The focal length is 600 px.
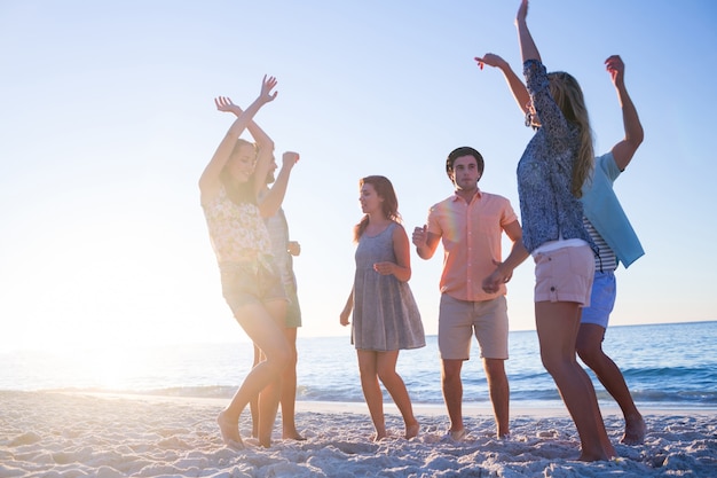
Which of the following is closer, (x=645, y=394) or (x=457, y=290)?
(x=457, y=290)

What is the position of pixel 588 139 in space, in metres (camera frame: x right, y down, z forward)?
(1.14, -0.50, 2.99)

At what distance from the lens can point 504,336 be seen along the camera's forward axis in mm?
4352

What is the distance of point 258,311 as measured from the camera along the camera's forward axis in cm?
380

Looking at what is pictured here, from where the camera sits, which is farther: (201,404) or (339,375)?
(339,375)

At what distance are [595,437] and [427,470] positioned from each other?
833 mm

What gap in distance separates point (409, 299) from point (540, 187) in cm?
205

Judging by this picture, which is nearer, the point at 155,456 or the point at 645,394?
the point at 155,456

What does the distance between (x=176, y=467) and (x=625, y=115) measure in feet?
11.3

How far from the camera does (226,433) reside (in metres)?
3.80

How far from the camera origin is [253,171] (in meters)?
4.16

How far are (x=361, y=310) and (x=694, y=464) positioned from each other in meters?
2.53

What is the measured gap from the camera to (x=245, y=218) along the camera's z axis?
3979 millimetres

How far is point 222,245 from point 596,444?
246 cm

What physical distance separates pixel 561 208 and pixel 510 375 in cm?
1438

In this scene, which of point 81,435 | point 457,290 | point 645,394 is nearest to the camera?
point 457,290

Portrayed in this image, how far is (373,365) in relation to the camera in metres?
4.75

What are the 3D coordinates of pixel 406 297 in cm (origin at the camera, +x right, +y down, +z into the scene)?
(38, 47, 480)

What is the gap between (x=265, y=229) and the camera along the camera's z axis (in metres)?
4.11

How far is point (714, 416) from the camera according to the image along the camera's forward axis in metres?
6.11

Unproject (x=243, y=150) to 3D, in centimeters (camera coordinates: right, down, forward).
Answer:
(-78, -59, 405)

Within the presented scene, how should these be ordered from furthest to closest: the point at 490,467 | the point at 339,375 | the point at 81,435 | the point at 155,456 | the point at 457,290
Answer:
the point at 339,375 > the point at 81,435 > the point at 457,290 > the point at 155,456 > the point at 490,467

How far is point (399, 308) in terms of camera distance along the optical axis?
4746 millimetres
